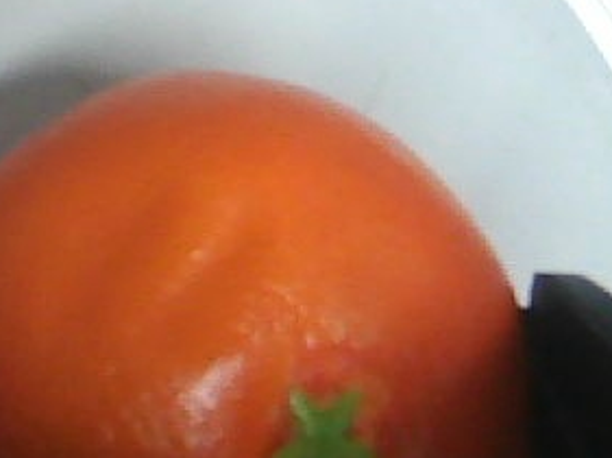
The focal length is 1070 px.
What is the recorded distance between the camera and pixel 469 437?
102 millimetres

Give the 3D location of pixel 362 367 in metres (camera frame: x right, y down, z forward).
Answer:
(0.005, 0.012, 0.095)

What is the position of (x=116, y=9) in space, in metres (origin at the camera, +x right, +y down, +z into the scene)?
(-0.028, -0.032, 0.154)

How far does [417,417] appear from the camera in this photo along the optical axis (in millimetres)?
97

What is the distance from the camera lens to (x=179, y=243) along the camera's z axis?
94 mm

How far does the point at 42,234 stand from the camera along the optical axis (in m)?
0.097

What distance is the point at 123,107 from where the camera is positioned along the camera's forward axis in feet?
0.352

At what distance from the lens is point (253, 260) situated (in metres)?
0.094

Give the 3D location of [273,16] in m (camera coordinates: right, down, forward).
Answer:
(-0.005, -0.033, 0.165)

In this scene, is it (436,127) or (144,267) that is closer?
(144,267)

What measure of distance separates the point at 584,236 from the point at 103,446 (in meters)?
0.118

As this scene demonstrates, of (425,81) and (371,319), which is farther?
(425,81)

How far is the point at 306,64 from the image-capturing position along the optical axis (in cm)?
16.8

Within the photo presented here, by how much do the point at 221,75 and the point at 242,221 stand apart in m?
0.024

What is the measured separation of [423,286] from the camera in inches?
3.99

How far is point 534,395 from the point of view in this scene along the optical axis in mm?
111

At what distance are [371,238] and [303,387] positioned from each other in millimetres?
16

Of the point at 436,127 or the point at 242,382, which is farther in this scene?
the point at 436,127
